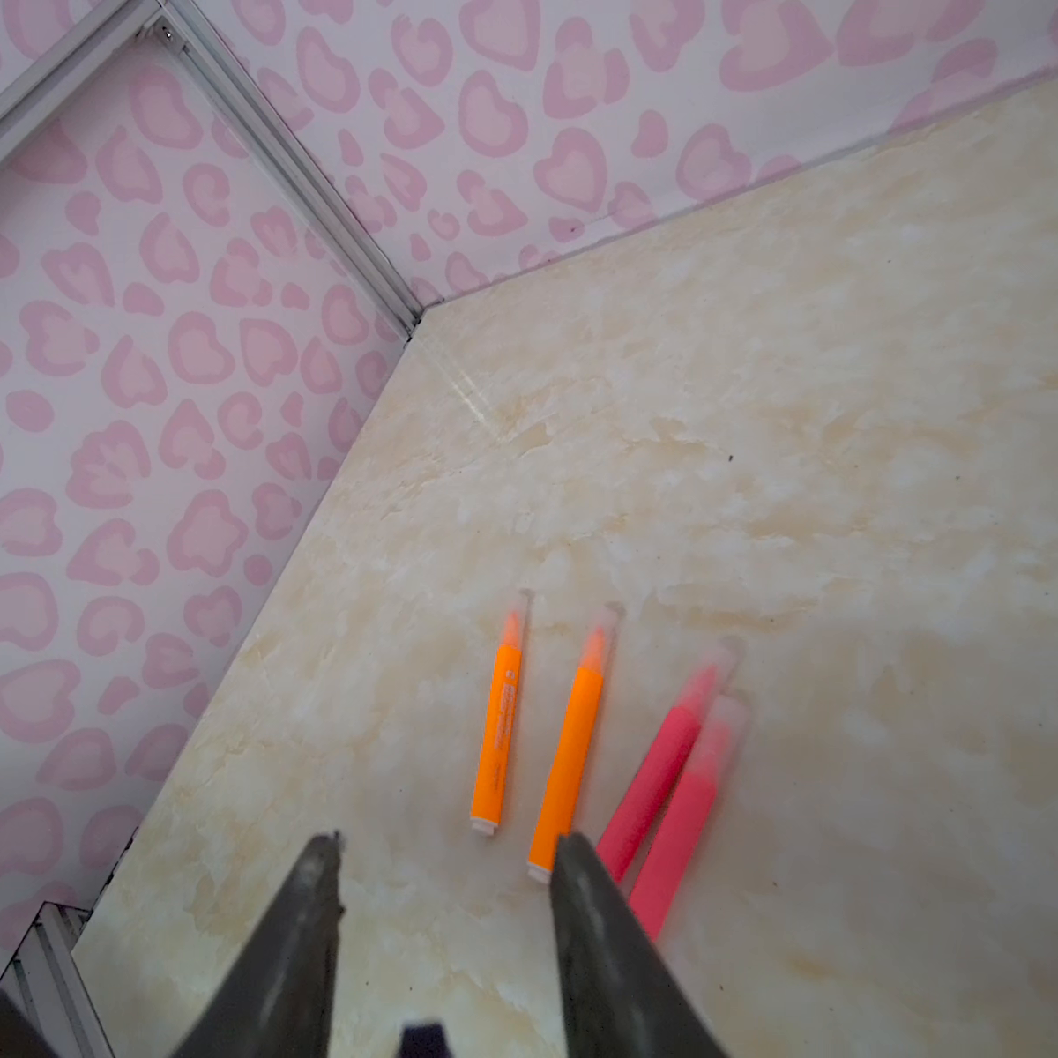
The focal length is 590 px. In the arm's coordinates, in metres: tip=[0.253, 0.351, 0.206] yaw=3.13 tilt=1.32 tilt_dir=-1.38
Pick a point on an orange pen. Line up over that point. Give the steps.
Orange pen: pixel (592, 670)
Going straight down, the gripper lands at: (789, 1022)
Offset right in the picture ≈ -0.041 m
Offset up in the picture ≈ 0.143 m
Picture right, in the arm's axes = (cos(yaw), sin(yaw)) = (cos(3.13), sin(3.13)) = (-1.000, 0.012)
Picture up, in the arm's axes = (-sin(yaw), cos(yaw)) = (-0.012, -1.000)
Move = offset right × picture right + offset up × picture up = -0.041 × (-1.000, 0.012) + 0.143 × (-0.012, -1.000) = (0.039, -0.143) m
New position = tip + move = (0.253, 0.351) + (0.039, -0.143) = (0.292, 0.208) m
Distance to move = √(0.039² + (-0.143)²) = 0.148 m
Already lined up (within 0.02 m)? 0.148 ≥ 0.02, so no
